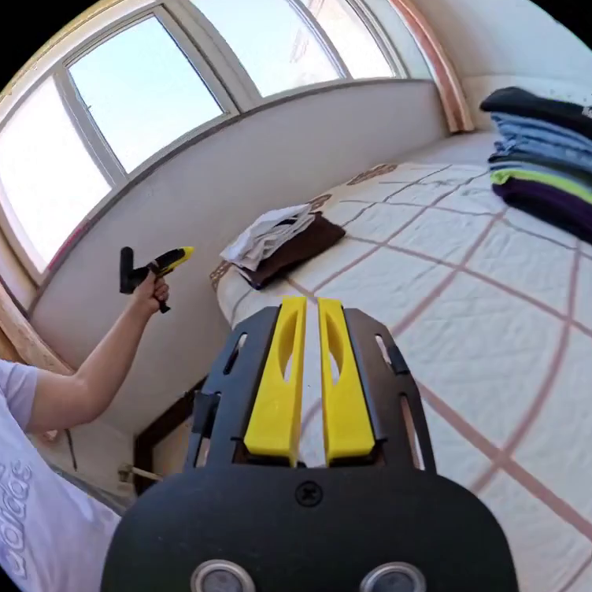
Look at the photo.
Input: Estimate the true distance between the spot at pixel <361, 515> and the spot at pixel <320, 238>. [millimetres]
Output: 637 millimetres.
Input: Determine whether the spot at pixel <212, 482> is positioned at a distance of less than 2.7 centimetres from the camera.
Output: No.
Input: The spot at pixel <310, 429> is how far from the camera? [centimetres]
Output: 26 centimetres.
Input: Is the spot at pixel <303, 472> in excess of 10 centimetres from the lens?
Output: No.
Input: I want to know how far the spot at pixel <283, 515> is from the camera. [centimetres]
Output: 3 centimetres.
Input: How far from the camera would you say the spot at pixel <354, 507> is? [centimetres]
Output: 3 centimetres.
